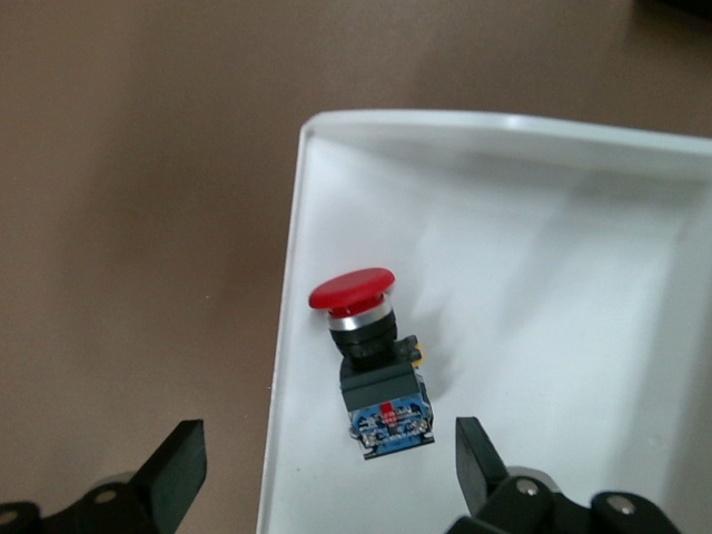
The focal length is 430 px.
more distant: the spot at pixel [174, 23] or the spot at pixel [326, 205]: spot at pixel [174, 23]
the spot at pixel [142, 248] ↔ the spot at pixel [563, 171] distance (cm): 32.1
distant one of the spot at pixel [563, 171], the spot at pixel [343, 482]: spot at pixel [343, 482]
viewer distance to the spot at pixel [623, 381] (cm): 25.2
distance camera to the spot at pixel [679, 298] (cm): 22.8
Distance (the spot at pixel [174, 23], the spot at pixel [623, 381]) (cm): 40.0
